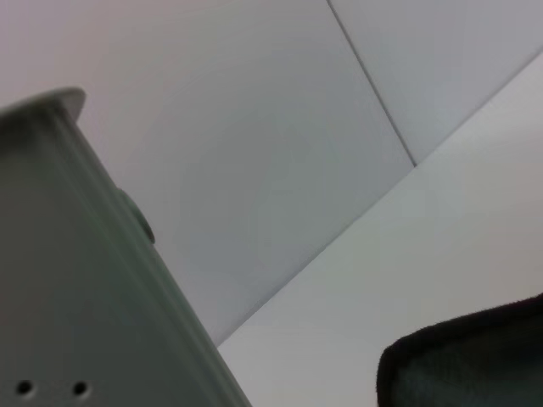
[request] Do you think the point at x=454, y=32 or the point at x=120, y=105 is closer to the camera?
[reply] Looks like the point at x=120, y=105.
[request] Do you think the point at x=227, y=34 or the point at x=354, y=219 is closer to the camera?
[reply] Looks like the point at x=227, y=34.
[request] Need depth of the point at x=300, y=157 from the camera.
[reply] The depth is 49.3 cm.
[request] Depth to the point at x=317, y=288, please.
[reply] Somewhere near 47.6 cm.
